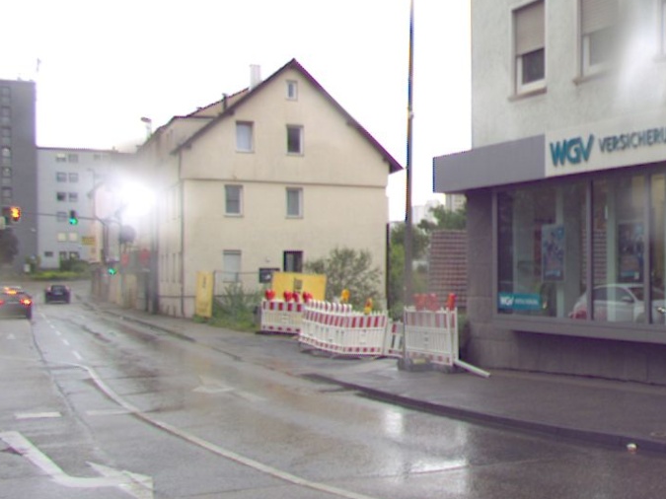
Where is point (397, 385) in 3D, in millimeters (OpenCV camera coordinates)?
(1054, 2102, 15711)

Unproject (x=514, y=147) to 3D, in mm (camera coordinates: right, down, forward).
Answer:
(2897, -1591, 15444)

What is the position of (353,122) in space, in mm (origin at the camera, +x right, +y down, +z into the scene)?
(1129, -5869, 47665)

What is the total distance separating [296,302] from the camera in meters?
30.6

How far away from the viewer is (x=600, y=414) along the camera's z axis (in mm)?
11295

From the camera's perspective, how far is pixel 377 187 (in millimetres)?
48300

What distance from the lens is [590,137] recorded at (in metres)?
13.5

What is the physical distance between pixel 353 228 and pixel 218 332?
1267cm

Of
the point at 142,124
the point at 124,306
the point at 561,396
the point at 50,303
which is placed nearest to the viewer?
the point at 561,396

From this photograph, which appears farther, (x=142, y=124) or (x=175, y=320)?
(x=142, y=124)

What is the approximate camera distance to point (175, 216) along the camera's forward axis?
49366 millimetres

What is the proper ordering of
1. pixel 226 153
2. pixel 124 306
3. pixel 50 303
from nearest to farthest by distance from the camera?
pixel 226 153, pixel 124 306, pixel 50 303

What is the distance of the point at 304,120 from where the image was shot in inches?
1866

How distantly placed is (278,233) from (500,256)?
3109 cm

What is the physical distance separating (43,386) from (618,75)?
1092 centimetres

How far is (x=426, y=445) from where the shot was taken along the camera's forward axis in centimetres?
1784

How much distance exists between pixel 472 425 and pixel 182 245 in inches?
1386

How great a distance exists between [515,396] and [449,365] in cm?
355

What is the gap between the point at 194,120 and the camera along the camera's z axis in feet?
182

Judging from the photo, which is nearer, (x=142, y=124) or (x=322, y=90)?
(x=322, y=90)

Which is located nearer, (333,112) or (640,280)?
(640,280)

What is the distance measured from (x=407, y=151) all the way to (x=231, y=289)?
20796 mm

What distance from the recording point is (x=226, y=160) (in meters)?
46.3
